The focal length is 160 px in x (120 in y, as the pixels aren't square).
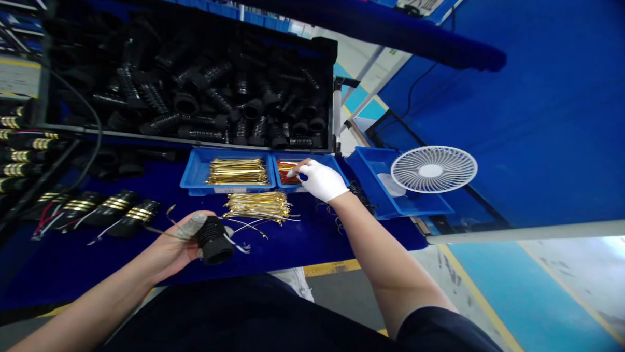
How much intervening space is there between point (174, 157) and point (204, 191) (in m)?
0.16

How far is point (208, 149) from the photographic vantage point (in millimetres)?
379

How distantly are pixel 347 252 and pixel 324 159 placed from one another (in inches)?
12.92

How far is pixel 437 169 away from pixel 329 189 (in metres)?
0.28

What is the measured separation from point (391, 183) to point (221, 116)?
55.3 cm

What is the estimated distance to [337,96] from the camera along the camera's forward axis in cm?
69.6

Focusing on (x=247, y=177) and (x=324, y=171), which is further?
(x=247, y=177)

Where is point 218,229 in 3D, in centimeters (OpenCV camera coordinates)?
(-14.4, 10.9, 22.6)

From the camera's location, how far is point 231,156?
410mm

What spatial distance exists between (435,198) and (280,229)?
1.598 feet

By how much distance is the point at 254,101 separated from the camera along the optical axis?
0.34m

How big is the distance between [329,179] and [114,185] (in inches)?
17.97

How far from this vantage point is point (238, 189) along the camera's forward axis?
0.35 m

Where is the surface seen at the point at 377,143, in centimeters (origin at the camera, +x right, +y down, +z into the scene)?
(26.9, -18.3, 75.6)

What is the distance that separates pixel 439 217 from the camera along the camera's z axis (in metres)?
0.59

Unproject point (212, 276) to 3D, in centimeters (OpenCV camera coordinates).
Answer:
(-18.3, 24.5, 26.8)

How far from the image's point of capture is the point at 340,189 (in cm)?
34.5

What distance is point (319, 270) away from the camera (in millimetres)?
1199

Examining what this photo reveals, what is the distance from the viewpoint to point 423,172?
0.45 metres
